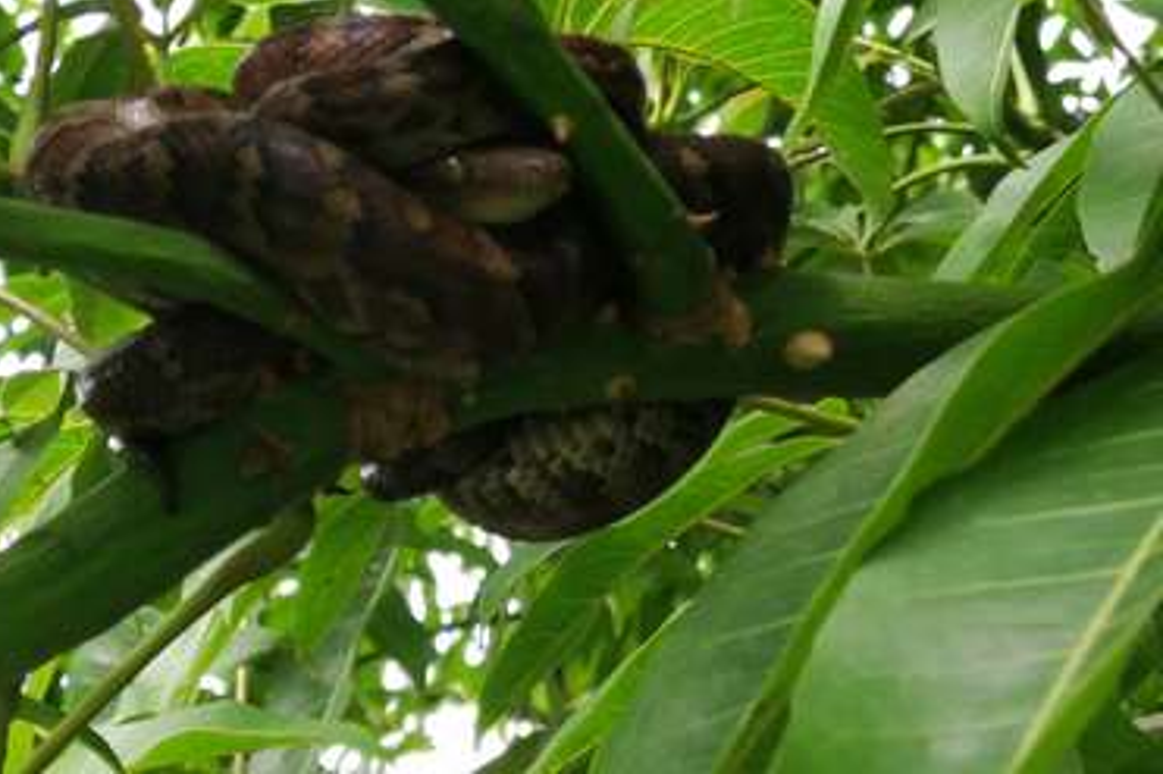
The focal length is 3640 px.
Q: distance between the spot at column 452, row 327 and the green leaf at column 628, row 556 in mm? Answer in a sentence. The straight-line distance between the spot at column 452, row 327 and the green leaf at column 628, row 556 is 283 mm.
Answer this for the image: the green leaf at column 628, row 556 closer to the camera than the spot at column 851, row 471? no
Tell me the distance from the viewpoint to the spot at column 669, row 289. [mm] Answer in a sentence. From where the picture was taken, the spot at column 669, row 289 is about 995 mm away.
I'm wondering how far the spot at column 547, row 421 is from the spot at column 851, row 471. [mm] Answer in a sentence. The estimated distance from the spot at column 547, row 421 to the spot at column 851, row 471 is 121 mm.
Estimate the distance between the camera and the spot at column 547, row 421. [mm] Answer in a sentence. From where the picture was taken, the spot at column 547, row 421 is about 1049 mm away.
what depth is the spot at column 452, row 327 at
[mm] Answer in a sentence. The spot at column 452, row 327 appears at a camera distance of 989 mm.
